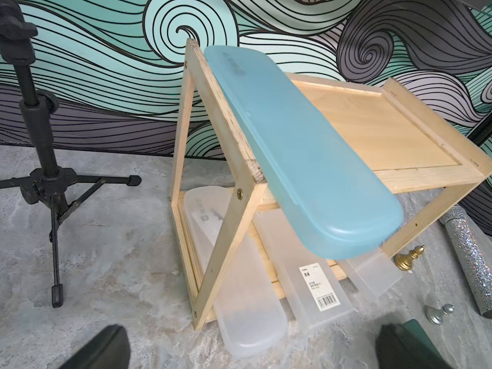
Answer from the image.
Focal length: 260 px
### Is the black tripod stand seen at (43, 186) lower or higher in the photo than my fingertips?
Higher

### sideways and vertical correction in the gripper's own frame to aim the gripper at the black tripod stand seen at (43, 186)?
Left by 22.4 centimeters / down by 3.7 centimeters

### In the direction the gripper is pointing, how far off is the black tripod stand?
19.0 centimeters

